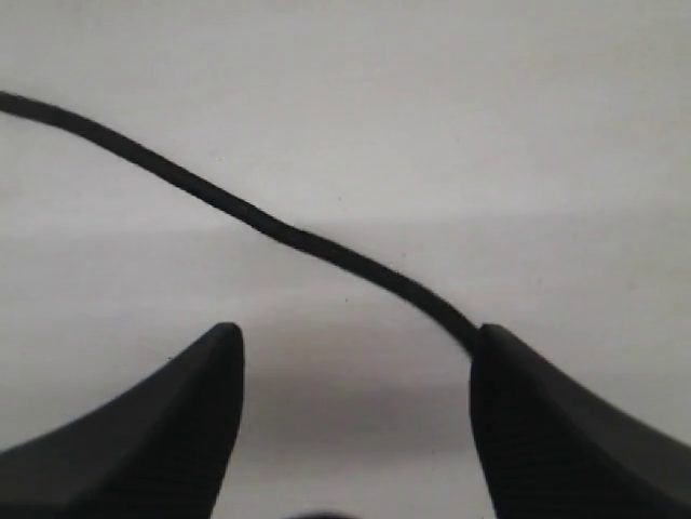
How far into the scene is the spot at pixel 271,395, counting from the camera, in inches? Around 8 inches.
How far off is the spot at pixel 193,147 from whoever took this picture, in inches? Somewhere near 8 inches.
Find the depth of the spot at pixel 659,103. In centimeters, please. Depth: 23 centimeters.
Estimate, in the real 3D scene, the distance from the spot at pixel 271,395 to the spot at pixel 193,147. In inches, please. Estimated: 4 inches.
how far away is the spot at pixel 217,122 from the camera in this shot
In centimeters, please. Depth: 21 centimeters.
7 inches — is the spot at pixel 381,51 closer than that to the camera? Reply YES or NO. NO
